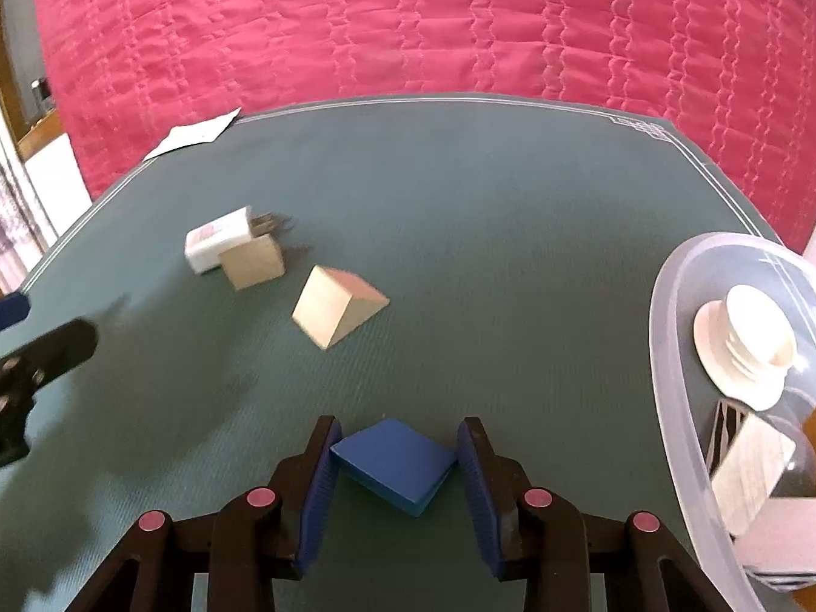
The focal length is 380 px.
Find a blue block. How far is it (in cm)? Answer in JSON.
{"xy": [404, 467], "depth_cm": 11.0}
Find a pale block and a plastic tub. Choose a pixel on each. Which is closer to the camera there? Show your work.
Pale block: pixel (336, 302), depth ≈ 15.8 cm
Plastic tub: pixel (707, 275), depth ≈ 13.5 cm
Compare the depths: 13.5 < 15.8
Answer: plastic tub
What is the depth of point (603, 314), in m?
0.158
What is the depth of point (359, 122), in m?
0.362
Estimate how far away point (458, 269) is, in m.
0.188
